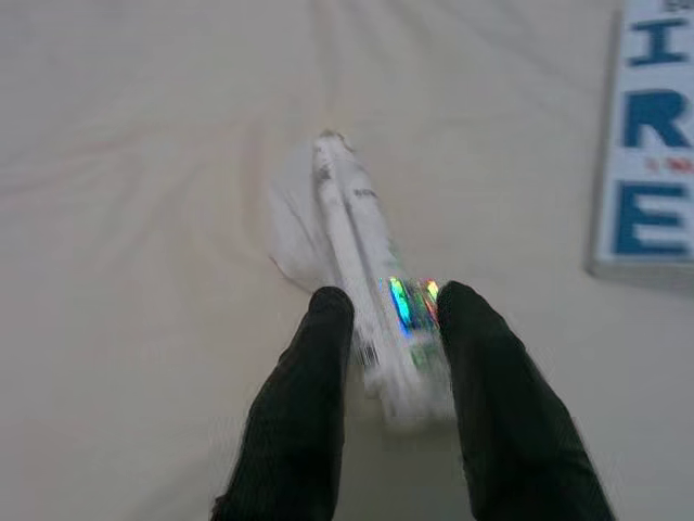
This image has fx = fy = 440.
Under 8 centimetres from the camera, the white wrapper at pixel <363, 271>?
Nope.
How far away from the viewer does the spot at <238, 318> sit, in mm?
Approx. 194 millimetres.
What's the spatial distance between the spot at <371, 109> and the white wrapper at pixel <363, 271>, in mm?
Approx. 138 millimetres.
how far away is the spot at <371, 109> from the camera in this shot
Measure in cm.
Approx. 25.3 centimetres.
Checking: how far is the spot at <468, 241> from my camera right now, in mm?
Approx. 189 millimetres.
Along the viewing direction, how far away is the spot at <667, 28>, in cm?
Approx. 22.7 centimetres.
